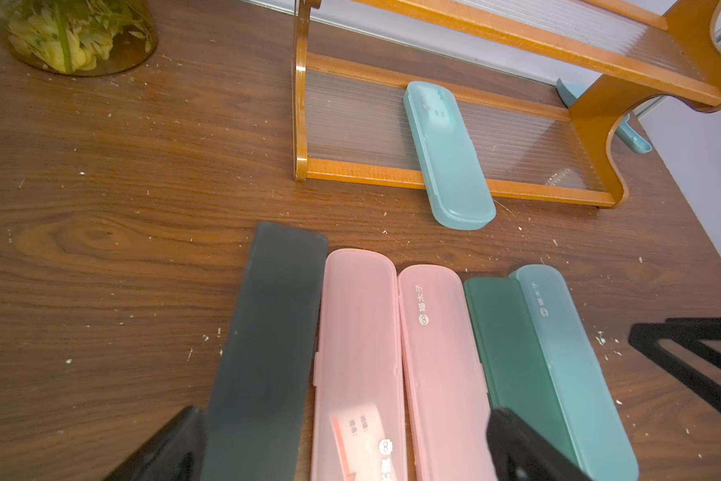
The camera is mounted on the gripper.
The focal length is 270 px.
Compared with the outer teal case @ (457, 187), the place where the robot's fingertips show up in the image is lower.
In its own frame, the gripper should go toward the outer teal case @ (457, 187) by 11.9 cm to the right and 1.0 cm up.
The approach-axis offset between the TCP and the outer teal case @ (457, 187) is 25.7 cm.
